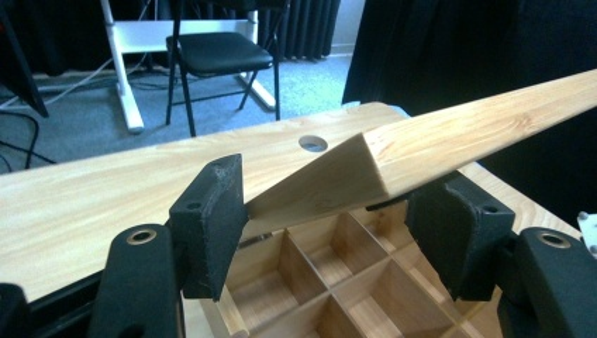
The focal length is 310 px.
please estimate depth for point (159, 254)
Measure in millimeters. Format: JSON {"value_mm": 62}
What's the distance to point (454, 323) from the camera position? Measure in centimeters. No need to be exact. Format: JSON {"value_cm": 23}
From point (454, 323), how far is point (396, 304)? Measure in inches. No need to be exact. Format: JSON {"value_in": 2}
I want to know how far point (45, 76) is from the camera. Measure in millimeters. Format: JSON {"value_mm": 1685}
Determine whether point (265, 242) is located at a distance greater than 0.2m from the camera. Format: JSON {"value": true}
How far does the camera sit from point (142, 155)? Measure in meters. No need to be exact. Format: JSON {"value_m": 0.44}
